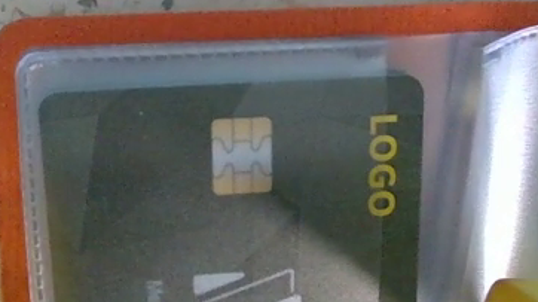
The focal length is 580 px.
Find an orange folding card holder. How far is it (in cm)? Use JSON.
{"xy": [31, 33], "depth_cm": 8.8}
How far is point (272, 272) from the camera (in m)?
0.088
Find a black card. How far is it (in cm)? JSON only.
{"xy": [234, 222], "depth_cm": 8.6}
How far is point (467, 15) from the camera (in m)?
0.088
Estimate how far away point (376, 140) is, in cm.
8.7
